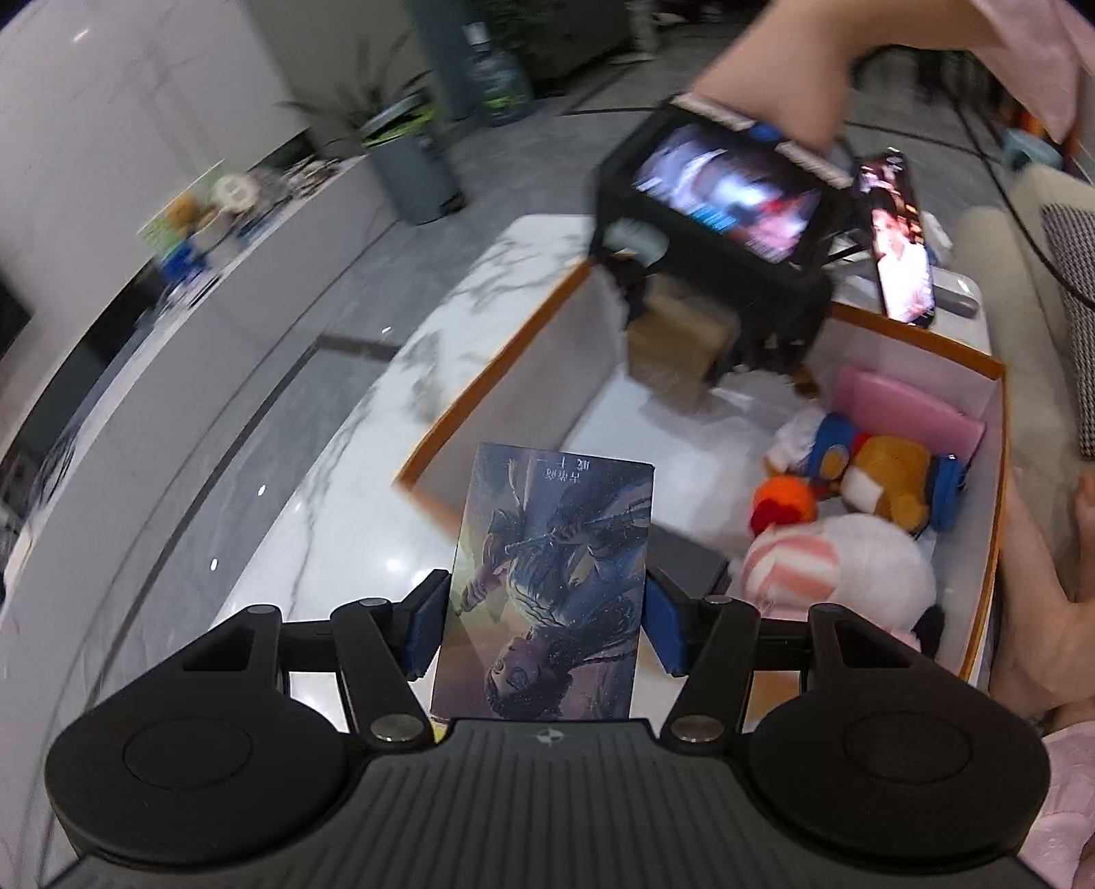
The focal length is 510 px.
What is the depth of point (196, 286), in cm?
125.6
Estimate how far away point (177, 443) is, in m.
1.232
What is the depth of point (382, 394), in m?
0.518
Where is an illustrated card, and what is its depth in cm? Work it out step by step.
Position in the image: (548, 595)
Edge pixels: (452, 580), (642, 605)
Apparent size = √((642 - 452)² + (605 - 580)²) = 192 px
Actual size ≈ 4.9 cm
Depth = focal length × actual size / apparent size = 510 × 4.9 / 192 = 13.0 cm
